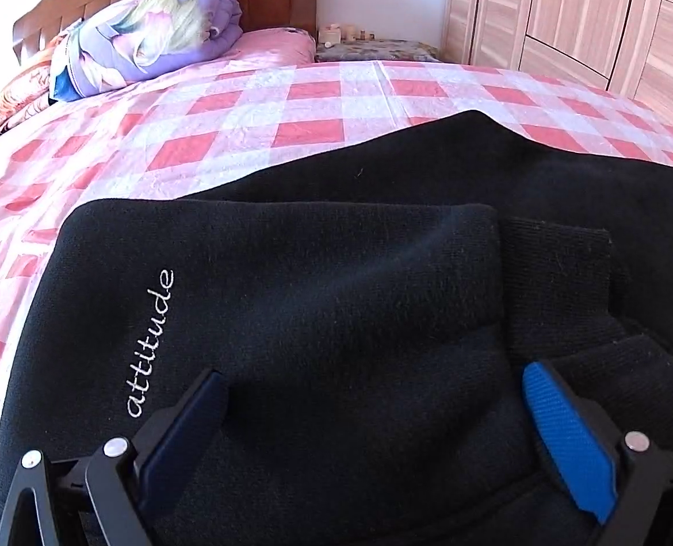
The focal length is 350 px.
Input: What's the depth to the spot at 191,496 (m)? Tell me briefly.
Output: It's 0.086 m away.
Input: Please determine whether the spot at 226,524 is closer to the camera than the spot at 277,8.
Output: Yep
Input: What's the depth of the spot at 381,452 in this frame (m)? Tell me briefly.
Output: The camera is 0.092 m from the spot at 381,452.
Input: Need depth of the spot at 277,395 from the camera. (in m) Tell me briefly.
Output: About 0.107 m from the camera.
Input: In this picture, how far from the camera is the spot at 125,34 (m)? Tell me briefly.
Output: Its depth is about 0.775 m.
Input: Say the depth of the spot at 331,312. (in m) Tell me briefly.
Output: Maybe 0.116 m.
